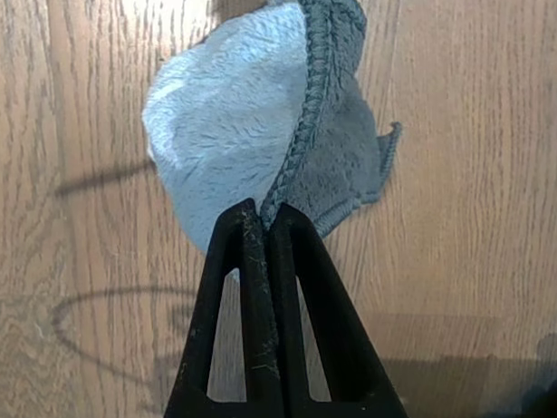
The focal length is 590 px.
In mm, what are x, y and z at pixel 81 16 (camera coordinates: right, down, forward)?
(-145, -141, 431)

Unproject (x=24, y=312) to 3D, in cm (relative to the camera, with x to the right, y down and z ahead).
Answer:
(-22.9, 9.3, 50.6)

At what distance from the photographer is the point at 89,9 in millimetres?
430

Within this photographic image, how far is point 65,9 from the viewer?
16.85 inches

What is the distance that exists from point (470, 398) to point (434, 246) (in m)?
0.166

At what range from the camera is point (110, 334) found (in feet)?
1.707

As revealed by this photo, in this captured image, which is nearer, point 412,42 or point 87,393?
point 412,42

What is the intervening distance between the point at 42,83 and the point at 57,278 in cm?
16.7

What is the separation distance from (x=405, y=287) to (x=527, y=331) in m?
0.122

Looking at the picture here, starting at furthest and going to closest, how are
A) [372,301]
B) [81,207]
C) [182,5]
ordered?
[372,301] > [81,207] > [182,5]

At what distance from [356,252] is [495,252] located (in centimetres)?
11.7

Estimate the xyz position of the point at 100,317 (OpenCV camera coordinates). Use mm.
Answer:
(-161, 99, 515)

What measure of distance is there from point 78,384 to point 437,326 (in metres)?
0.337

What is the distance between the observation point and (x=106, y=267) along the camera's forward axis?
1.634 feet

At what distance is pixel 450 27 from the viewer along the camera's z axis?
1.498 feet

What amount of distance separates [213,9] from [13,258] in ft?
0.871

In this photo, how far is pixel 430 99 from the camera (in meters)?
0.473

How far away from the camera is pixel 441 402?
0.570 m

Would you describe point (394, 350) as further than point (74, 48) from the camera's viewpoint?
Yes

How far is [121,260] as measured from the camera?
0.497 m

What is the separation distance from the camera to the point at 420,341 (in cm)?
54.6

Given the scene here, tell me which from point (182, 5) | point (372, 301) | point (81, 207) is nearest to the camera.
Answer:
point (182, 5)
